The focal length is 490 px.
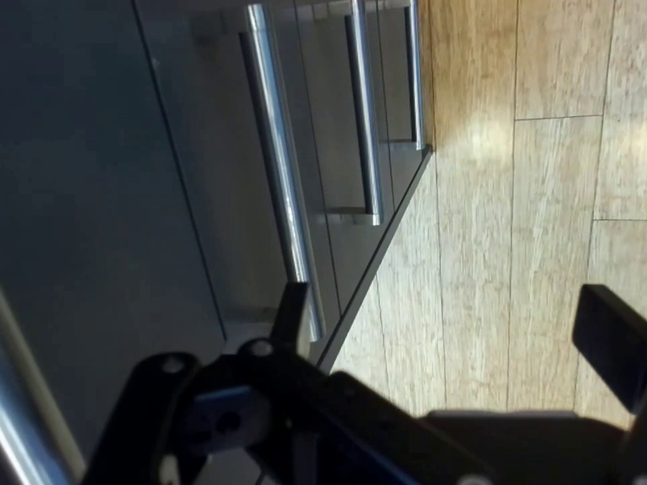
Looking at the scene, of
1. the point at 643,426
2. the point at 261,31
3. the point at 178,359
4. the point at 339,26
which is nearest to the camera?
the point at 643,426

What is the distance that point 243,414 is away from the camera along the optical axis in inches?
4.56

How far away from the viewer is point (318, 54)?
1.168 ft

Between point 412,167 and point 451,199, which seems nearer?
point 412,167

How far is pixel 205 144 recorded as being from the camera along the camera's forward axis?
0.228 m

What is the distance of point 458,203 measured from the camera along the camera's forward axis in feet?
3.015

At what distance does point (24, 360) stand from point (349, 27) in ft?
1.027

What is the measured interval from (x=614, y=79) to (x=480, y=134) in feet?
0.711

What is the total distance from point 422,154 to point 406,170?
0.167 meters

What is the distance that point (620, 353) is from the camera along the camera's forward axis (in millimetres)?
130

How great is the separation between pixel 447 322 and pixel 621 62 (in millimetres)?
573

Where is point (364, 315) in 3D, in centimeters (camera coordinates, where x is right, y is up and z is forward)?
(9.3, -16.4, 110.3)

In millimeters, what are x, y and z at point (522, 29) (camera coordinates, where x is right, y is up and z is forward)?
(313, 335, 765)

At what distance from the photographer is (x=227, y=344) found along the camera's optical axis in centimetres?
25.1

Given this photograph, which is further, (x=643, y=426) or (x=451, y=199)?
(x=451, y=199)

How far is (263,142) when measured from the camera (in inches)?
8.98

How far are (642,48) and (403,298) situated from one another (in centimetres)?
61.1

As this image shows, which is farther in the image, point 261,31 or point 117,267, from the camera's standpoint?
point 261,31

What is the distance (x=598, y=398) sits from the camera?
0.998 m

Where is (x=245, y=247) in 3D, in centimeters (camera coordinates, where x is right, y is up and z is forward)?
(-4.1, -0.3, 26.5)

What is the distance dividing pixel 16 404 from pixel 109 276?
7.6 centimetres

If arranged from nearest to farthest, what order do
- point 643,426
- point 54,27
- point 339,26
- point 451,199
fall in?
point 643,426, point 54,27, point 339,26, point 451,199

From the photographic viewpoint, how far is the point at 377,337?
1118mm
